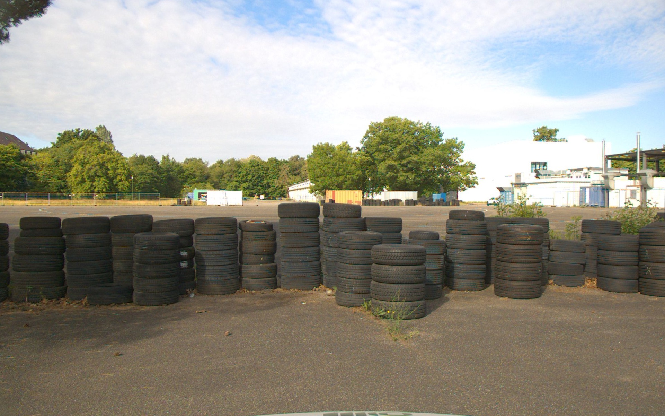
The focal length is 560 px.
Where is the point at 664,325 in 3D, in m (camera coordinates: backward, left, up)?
(-6.59, -3.85, -1.35)

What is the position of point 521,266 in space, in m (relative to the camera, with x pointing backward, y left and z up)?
(-8.09, -2.66, -0.86)

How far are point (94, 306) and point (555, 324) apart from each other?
600cm

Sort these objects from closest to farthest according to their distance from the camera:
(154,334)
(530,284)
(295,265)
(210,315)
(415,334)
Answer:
(415,334), (154,334), (210,315), (530,284), (295,265)

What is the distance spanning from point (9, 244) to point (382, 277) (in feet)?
18.2

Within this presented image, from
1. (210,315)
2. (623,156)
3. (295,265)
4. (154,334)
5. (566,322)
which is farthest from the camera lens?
(623,156)

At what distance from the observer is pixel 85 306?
7.65m

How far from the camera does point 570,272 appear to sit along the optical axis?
9.50 metres

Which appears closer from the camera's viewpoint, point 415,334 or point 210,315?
point 415,334

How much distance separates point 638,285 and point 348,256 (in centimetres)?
509

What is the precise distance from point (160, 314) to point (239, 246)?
73.7 inches

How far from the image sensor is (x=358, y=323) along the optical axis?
645 centimetres

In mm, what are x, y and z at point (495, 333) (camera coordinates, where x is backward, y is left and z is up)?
(-6032, -1700, -1326)

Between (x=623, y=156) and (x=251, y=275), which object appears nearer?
(x=251, y=275)

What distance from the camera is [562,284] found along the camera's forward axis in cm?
957

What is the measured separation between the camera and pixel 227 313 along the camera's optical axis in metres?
7.22

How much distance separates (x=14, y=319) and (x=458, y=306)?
5687 mm

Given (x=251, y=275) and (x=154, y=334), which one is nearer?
(x=154, y=334)

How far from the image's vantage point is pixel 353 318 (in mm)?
6745

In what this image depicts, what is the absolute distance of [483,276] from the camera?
8.72 metres

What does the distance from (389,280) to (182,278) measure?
337 centimetres

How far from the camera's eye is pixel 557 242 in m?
9.74

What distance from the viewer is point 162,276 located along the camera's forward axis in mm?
7620
